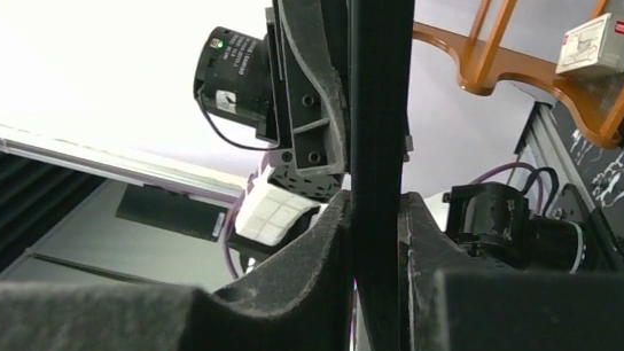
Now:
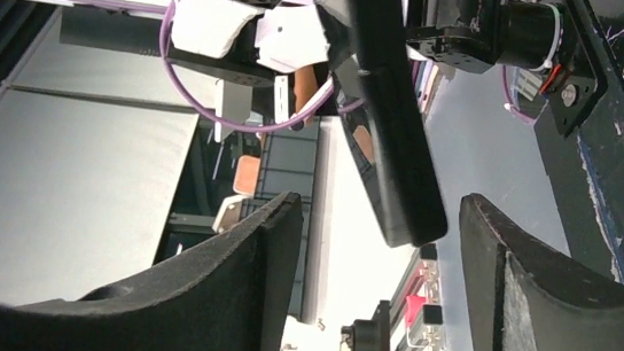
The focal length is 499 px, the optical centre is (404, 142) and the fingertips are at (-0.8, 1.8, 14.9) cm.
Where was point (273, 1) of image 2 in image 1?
[327, 196]
